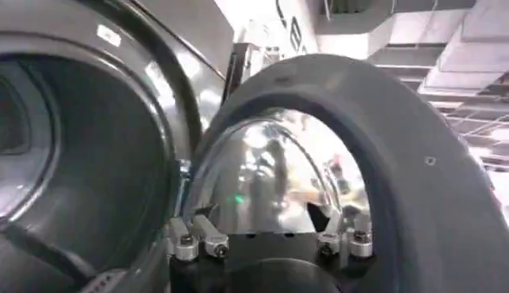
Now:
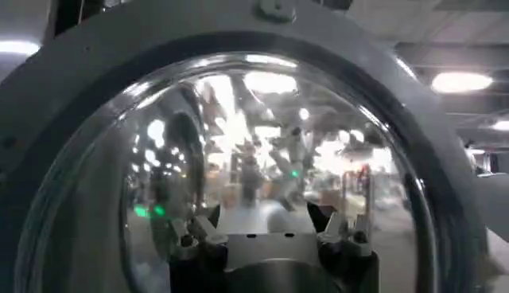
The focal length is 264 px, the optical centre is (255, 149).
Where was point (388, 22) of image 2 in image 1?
out of view
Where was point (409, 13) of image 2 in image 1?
out of view
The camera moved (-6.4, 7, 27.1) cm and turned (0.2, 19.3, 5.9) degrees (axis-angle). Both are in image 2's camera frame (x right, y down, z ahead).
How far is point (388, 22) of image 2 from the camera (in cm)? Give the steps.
In image 1: out of view, so can't triangulate
Depth: about 448.2 cm
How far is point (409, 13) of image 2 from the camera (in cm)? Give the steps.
In image 1: out of view, so can't triangulate
Depth: about 418.3 cm
